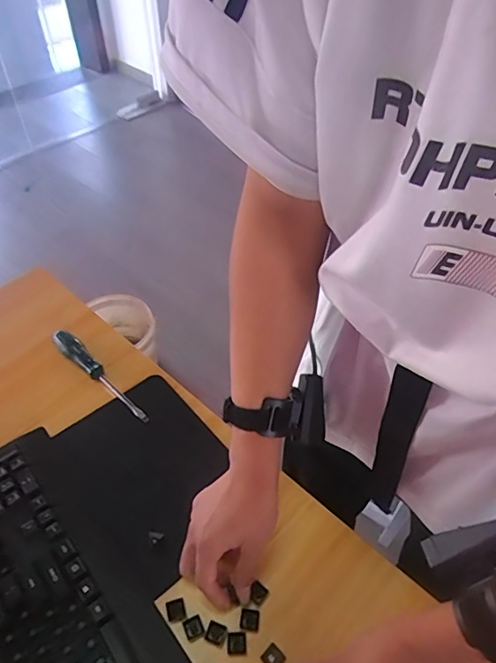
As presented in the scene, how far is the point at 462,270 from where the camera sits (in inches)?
11.18

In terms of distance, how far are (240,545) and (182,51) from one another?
410 millimetres

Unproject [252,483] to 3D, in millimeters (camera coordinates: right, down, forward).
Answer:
(5, 142, 461)

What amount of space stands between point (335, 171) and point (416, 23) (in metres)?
0.10

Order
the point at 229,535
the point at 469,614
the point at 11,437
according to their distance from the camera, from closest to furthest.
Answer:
1. the point at 469,614
2. the point at 229,535
3. the point at 11,437

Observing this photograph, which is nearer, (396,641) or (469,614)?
(469,614)

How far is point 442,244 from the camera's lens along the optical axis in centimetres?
27.6

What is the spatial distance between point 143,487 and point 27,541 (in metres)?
0.13

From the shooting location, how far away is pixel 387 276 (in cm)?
29.8

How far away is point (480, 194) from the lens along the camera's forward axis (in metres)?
0.25

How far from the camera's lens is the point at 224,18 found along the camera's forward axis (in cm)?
30.8

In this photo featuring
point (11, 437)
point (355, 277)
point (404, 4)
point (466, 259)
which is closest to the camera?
point (404, 4)

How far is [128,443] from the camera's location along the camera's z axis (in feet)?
1.97

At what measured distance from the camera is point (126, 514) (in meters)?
0.53

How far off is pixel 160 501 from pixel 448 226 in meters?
0.42

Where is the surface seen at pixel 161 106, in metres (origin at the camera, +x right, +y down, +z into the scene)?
(-0.445, -1.151, 2.514)

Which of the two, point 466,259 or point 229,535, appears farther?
point 229,535

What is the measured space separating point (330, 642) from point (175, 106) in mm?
2564

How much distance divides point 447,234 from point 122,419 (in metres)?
0.48

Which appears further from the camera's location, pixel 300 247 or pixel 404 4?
pixel 300 247

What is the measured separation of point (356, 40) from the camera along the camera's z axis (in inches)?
9.40

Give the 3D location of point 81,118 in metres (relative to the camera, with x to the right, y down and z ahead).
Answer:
(-0.867, -1.111, 2.556)

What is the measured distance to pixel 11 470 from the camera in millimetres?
560
